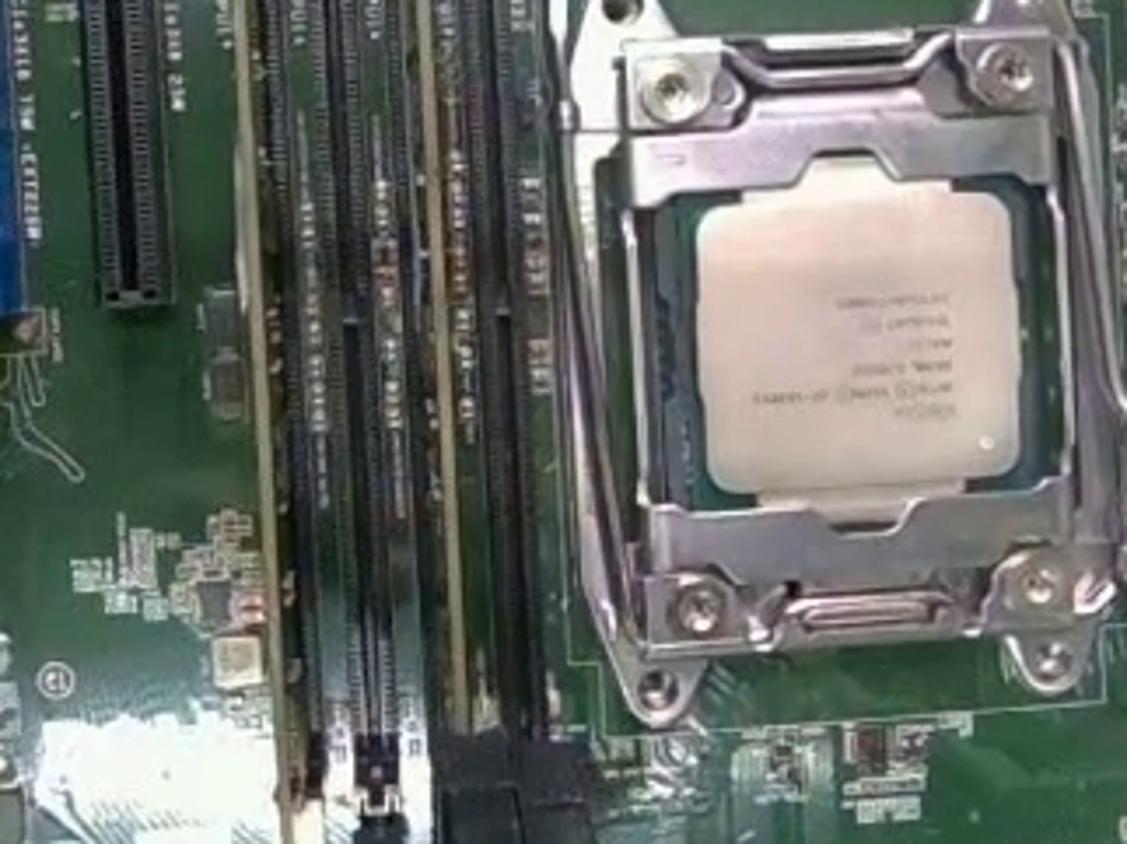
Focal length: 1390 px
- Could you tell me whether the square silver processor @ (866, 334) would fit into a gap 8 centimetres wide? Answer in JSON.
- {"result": true}
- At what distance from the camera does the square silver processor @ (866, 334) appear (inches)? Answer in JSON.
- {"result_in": 7.3}
